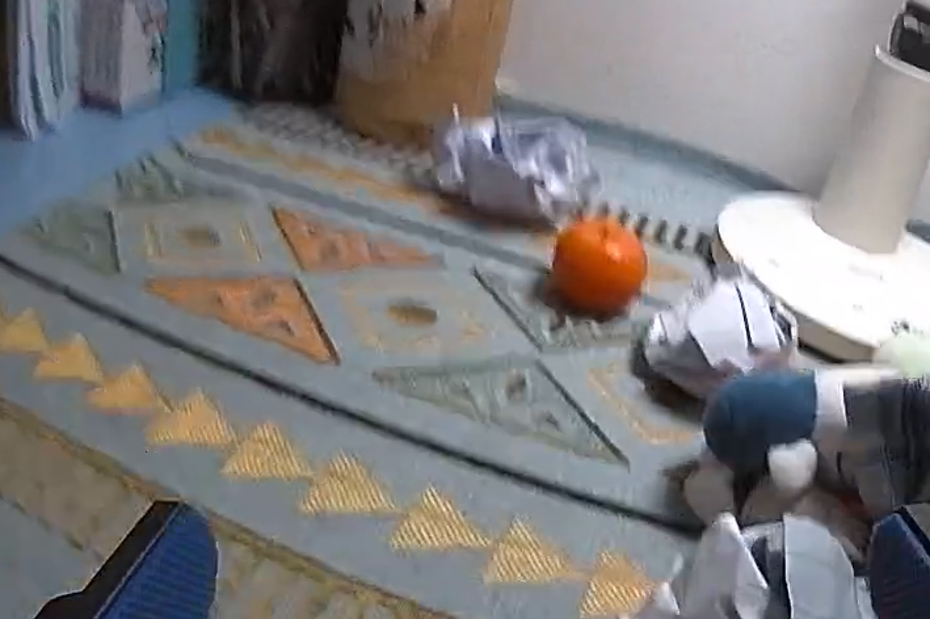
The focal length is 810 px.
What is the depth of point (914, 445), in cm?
18.4
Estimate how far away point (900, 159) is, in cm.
37.2
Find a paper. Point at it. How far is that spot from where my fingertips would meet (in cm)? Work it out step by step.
Where the fingertips would meet: at (533, 489), depth ≈ 13.1 cm
Paper: at (518, 169), depth ≈ 35.6 cm
Ahead = object depth − fingertip depth = 35.6 − 13.1 = 22.5 cm
Right of the fingertips ≈ -0.7 cm
Down from the fingertips ≈ -8.3 cm
Total distance = √(ahead² + right² + down²) = √(22.5² + (-0.7)² + (-8.3)²) = 24.0 cm
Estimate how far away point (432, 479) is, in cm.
22.7
